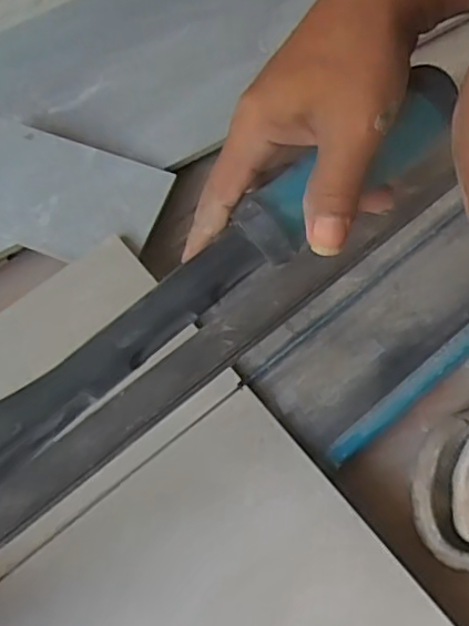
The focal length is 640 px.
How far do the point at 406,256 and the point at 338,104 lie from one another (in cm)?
26.3

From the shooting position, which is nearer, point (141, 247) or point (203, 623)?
point (203, 623)

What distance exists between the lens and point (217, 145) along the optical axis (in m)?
0.588

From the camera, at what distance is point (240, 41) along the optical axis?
2.207 feet

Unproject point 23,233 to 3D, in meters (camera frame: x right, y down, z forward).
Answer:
(-0.186, -0.071, 0.553)

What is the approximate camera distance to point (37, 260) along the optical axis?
568mm

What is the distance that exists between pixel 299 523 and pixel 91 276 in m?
0.247

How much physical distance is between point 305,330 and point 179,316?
205 millimetres

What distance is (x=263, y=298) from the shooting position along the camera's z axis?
0.391 m

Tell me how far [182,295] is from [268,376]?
7.54 inches

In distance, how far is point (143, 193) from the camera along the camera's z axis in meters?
0.563

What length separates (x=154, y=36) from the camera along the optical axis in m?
0.677

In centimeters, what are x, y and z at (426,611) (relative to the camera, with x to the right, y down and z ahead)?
(11.3, 17.6, 39.7)

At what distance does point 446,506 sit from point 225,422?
0.514 ft

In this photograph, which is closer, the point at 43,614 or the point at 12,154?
the point at 43,614

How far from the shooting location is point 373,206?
330 mm

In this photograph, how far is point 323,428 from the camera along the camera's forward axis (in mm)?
461

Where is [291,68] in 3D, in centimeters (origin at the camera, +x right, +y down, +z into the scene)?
(2.5, -11.0, 27.9)

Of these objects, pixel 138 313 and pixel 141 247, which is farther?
pixel 141 247

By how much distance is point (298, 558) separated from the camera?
419 millimetres

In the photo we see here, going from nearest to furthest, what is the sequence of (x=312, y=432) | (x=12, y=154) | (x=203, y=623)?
(x=203, y=623), (x=312, y=432), (x=12, y=154)

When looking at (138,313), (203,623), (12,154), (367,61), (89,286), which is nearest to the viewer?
(367,61)

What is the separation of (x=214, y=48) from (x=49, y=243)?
292 millimetres
